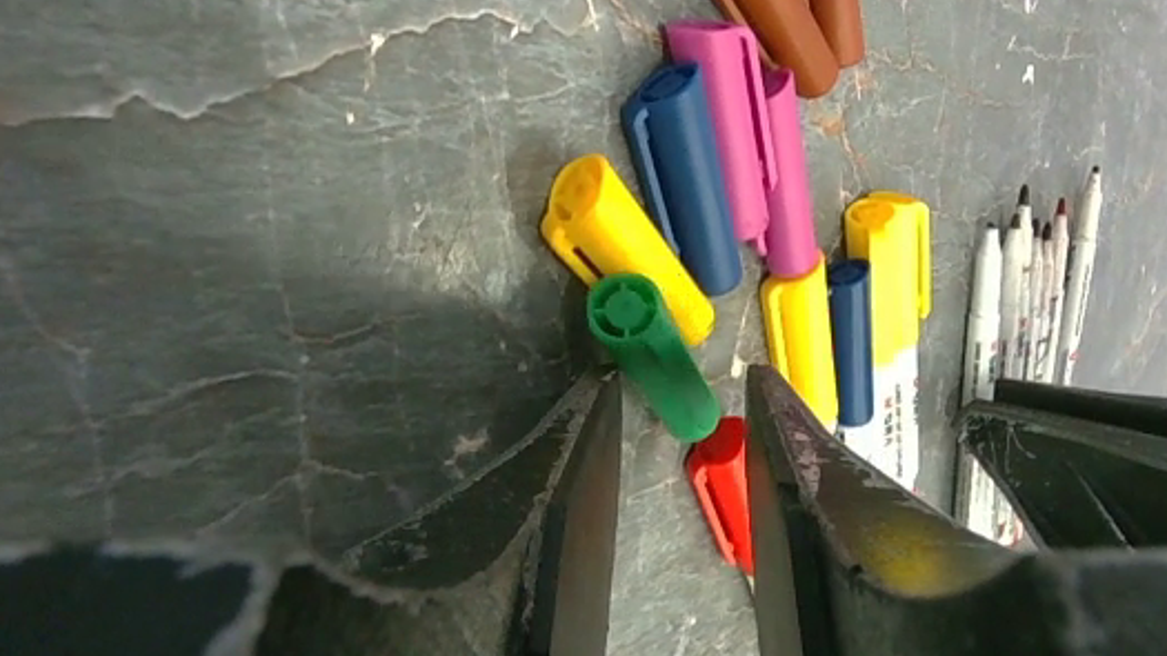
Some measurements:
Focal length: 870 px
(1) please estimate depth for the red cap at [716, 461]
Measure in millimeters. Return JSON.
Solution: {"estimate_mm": 169}
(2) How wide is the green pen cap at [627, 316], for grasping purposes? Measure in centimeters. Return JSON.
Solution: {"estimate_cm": 1.1}
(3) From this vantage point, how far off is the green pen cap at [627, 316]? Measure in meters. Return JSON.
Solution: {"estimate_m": 0.137}
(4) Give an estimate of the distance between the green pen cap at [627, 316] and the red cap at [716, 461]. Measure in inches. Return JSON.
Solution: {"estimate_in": 1.8}
